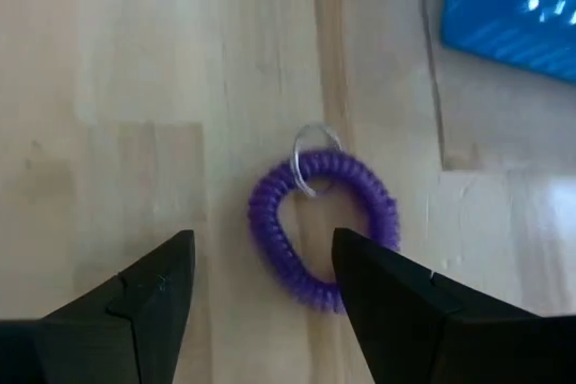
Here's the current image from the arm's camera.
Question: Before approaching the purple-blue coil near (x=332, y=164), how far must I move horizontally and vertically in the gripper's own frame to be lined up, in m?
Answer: Shift 0.023 m right and 0.020 m up.

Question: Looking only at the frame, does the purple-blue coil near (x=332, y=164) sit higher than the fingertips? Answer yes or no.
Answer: Yes.

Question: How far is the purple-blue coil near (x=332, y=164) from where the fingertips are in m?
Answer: The gap is 0.040 m.

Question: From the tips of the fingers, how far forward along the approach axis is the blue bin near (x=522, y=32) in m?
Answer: Around 0.034 m forward.

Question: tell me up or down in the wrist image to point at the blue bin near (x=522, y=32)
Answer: Up, toward the blue bin near (x=522, y=32).

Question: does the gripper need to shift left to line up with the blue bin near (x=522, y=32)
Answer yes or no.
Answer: No

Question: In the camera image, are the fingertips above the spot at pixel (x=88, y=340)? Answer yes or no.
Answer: Yes.

